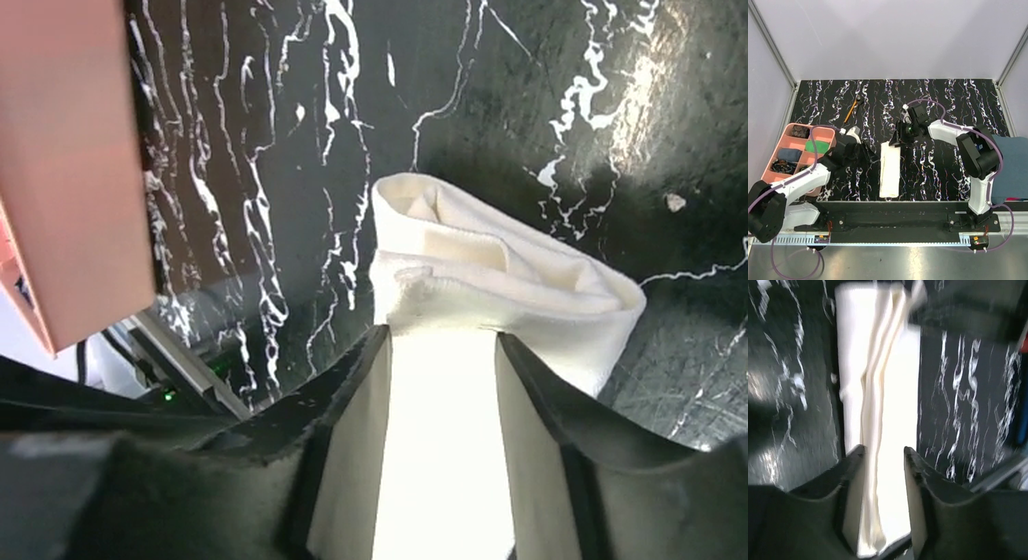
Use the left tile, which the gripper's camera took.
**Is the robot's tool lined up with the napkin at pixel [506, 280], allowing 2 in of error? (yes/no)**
Yes

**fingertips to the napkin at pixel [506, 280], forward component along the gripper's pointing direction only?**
0.011 m

